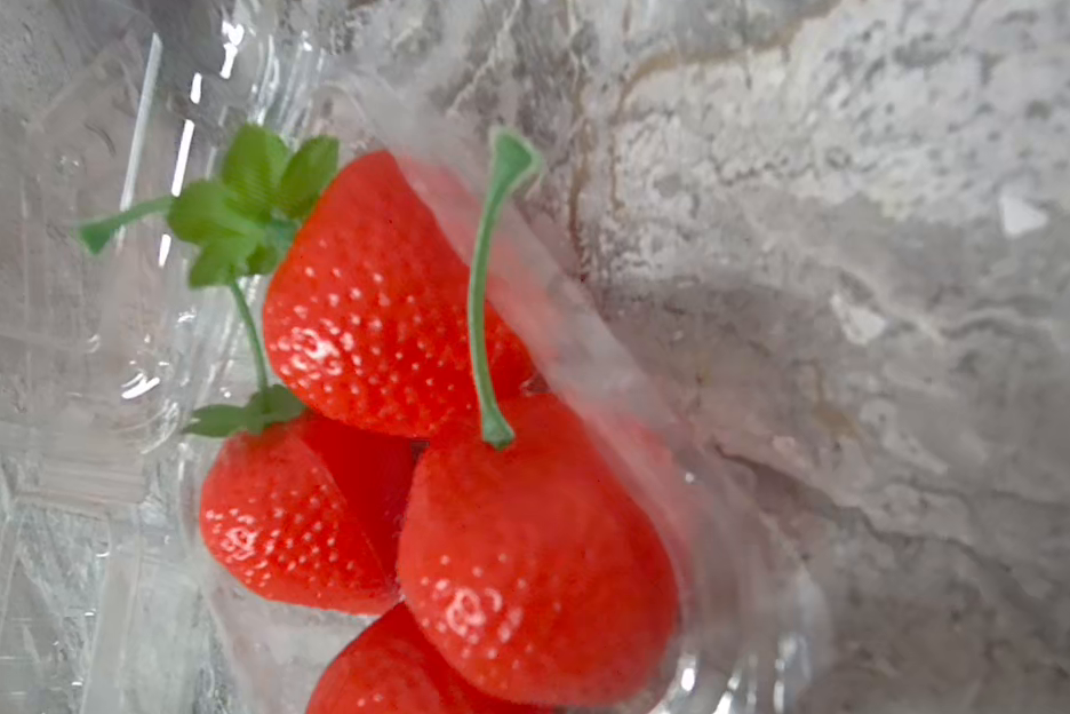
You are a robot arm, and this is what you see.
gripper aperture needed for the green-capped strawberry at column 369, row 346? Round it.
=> Maybe 3 cm.
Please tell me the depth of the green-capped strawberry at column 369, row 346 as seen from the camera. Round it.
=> That's 11 cm.
